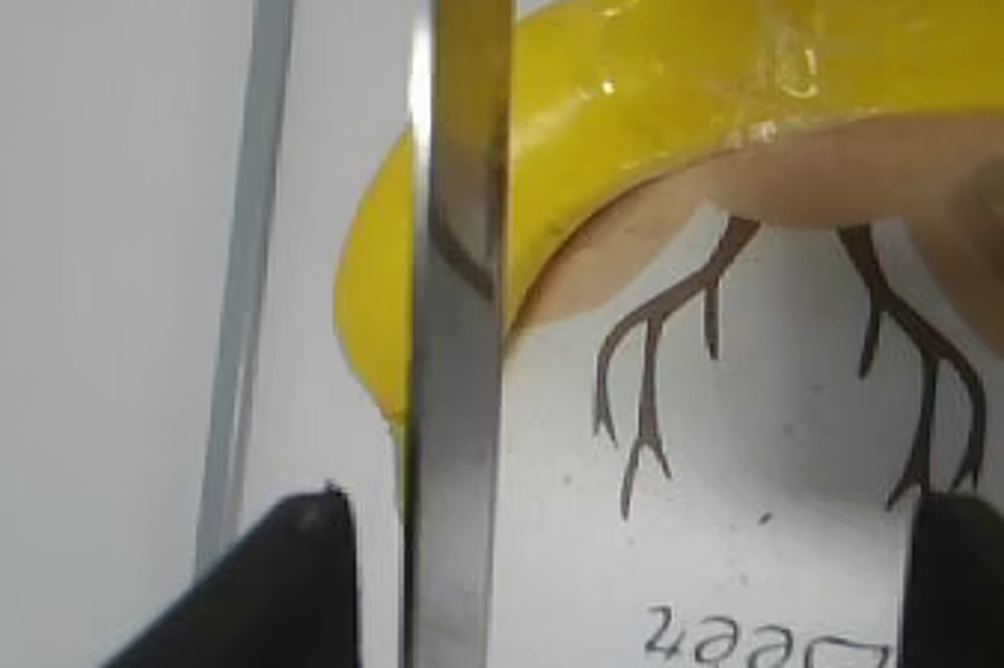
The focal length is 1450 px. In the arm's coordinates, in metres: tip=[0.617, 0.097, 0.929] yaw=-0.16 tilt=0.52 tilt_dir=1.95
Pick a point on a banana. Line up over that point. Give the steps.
Banana: pixel (818, 25)
Where the gripper would land: (840, 474)
Error right in the picture ≈ 0.001 m
Error up in the picture ≈ 0.072 m
Picture right, in the arm's axes = (cos(yaw), sin(yaw)) = (cos(-0.16), sin(-0.16)) = (0.987, -0.159)
Picture up, in the arm's axes = (-sin(yaw), cos(yaw)) = (0.159, 0.987)
Move = error right * picture right + error up * picture up = 0.001 * (0.987, -0.159) + 0.072 * (0.159, 0.987) = (0.012, 0.071) m
Goal = tip + move = (0.617, 0.097) + (0.012, 0.071) = (0.629, 0.168) m
Length of the move = sqrt(0.012^2 + 0.071^2) = 0.072 m
Lined up to begin with (within 0.02 m)? 0.072 >= 0.02, so no
